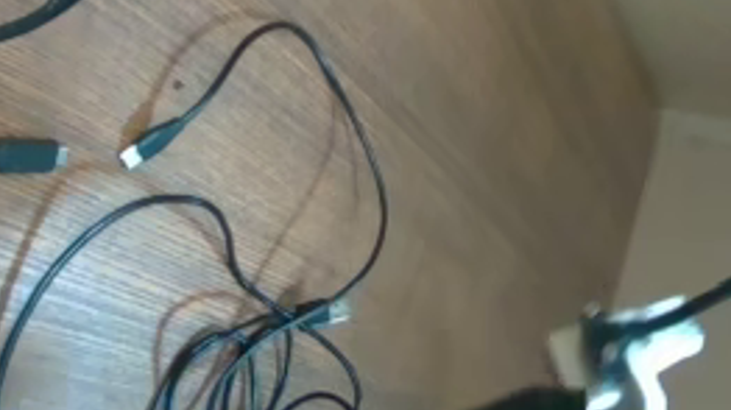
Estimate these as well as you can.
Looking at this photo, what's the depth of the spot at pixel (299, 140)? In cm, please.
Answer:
46
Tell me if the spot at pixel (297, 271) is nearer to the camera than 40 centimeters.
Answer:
no
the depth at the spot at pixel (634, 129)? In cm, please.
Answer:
95
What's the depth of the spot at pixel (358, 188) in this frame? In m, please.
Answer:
0.52
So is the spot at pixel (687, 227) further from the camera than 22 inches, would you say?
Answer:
yes
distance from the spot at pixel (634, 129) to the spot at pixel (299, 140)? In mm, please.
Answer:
578
